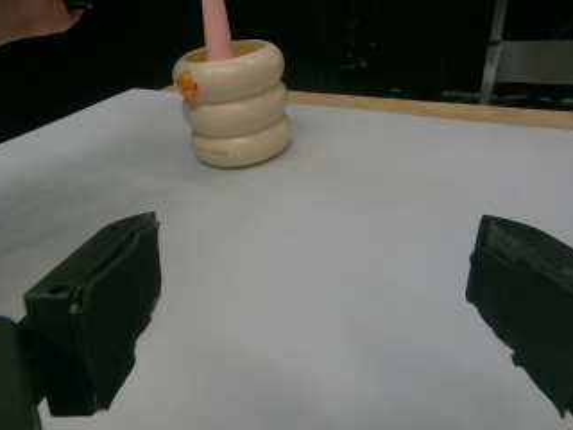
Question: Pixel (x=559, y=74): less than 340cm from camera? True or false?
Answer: True

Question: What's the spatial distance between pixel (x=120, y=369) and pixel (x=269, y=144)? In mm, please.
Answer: ~305mm

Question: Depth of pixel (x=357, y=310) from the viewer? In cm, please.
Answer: Pixel (x=357, y=310) sits about 21.6cm away.

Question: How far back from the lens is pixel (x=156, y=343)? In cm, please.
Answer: It's roughly 21.3cm from the lens.

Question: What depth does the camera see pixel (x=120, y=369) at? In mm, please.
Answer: About 76mm.

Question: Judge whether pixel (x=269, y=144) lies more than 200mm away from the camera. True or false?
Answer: True

